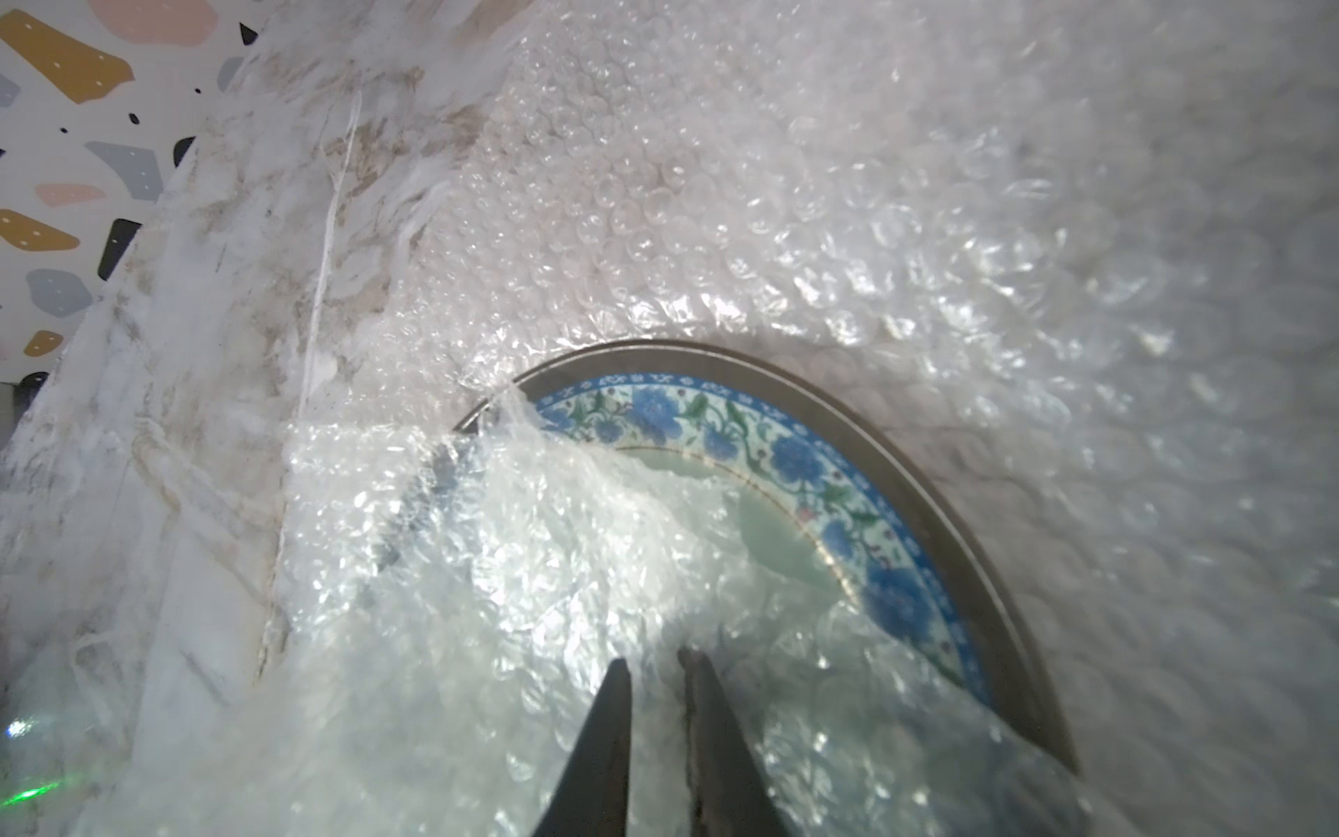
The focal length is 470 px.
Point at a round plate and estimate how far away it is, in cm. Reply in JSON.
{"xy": [694, 408], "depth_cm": 11.0}
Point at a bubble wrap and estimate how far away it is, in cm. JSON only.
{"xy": [1001, 213], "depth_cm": 9.9}
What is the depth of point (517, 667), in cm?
12.0
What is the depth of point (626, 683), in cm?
8.5
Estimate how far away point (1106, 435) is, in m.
0.084
